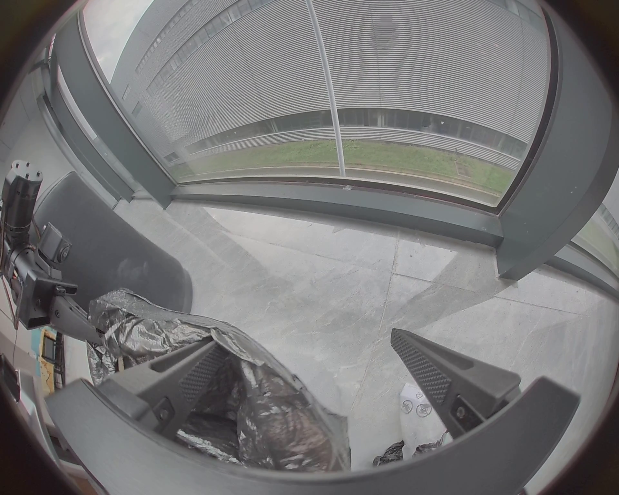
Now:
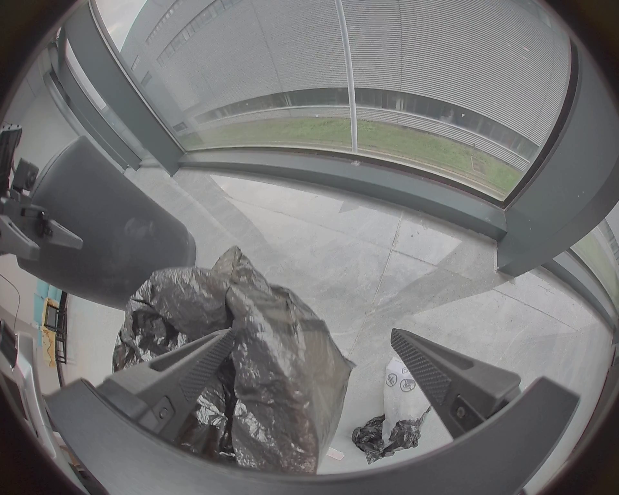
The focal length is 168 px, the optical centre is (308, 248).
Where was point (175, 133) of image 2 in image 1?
[166, 164]
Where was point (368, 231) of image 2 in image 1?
[366, 257]
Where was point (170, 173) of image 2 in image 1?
[163, 206]
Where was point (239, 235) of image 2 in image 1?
[236, 270]
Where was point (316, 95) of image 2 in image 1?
[302, 124]
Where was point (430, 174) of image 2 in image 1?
[422, 191]
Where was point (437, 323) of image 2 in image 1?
[447, 342]
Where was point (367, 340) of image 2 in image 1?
[378, 369]
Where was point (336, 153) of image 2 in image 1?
[326, 179]
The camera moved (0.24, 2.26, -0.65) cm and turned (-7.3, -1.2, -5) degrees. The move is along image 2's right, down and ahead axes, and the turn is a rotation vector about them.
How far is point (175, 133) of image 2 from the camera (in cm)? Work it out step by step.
Match in image 1: (166, 164)
Lens distortion: too large to triangulate
Estimated depth: about 65.2 cm
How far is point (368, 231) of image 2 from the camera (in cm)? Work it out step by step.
Match in image 1: (366, 257)
Lens distortion: small
Corrected for the turn = (366, 257) rotated by (7.3, 1.2, 5) degrees = (370, 241)
Disparity in y = 241 - 231 = 10 px
Pixels from centre = 241 - 248 = -7 px
Depth = (focal length * move down - pixels from centre * move ahead) / disparity = (168 * 2.26 - (-7) * (-0.65)) / 10 = (379.68 - 4.55) / 10 = 375.13 / 10 = 37.5 cm
